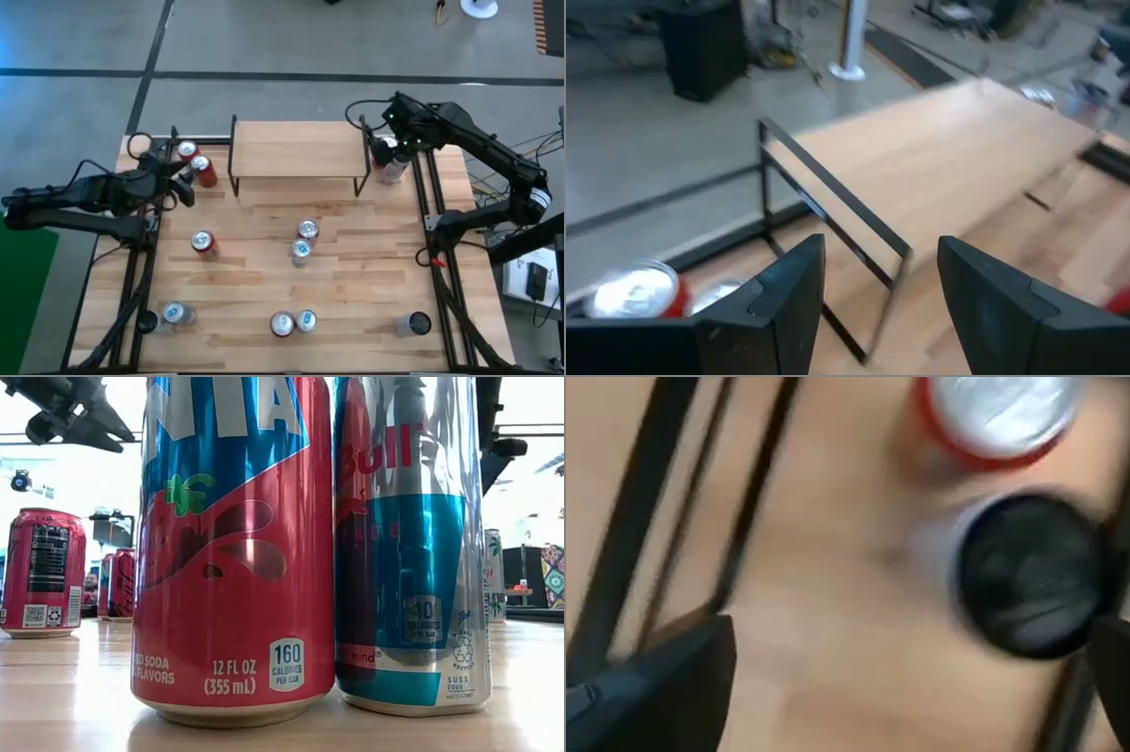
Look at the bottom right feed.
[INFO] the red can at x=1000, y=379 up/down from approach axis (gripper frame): 4.5cm up
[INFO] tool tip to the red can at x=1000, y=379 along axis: 11.6cm
